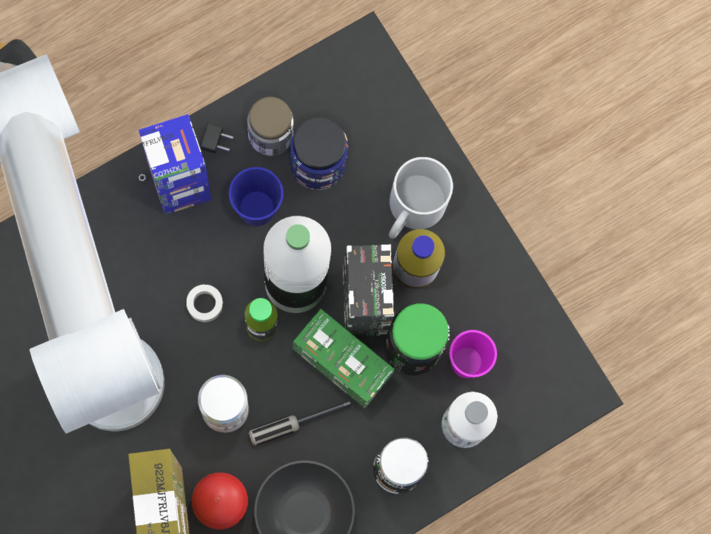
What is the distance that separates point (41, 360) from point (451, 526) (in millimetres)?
1521

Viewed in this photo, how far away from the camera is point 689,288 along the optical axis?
337.0 centimetres

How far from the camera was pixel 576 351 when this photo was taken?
2461mm

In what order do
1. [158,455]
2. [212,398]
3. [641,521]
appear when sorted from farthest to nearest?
1. [641,521]
2. [212,398]
3. [158,455]

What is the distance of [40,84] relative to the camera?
6.762 feet

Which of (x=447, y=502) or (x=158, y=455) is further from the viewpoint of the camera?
(x=447, y=502)

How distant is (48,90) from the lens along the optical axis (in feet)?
6.759

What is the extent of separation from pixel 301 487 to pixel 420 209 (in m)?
0.436

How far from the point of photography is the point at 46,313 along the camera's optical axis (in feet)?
6.380

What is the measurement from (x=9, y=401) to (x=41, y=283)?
0.502 metres

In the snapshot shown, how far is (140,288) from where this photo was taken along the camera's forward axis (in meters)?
2.451

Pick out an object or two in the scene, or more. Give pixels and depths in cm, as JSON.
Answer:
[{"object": "bottle", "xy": [469, 420], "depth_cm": 228.2}]

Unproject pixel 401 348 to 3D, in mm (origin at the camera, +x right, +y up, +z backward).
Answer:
(61, -109, -2301)

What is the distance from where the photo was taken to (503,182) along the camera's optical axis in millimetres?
3396

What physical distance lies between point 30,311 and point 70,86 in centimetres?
105.2

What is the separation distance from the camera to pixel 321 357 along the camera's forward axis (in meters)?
2.374

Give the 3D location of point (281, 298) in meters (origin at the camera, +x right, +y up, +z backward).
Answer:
(-0.103, -0.044, -2.371)

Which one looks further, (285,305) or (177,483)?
(285,305)
